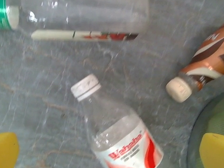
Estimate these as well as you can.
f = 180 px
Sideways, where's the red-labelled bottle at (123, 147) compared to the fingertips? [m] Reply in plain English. The side offset from the fingertips to the red-labelled bottle at (123, 147) works out to 0.014 m to the right.
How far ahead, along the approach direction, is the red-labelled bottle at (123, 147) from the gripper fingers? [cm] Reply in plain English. Counting only the direction the gripper points, the red-labelled bottle at (123, 147) is ahead of the jaw tips by 6.4 cm.
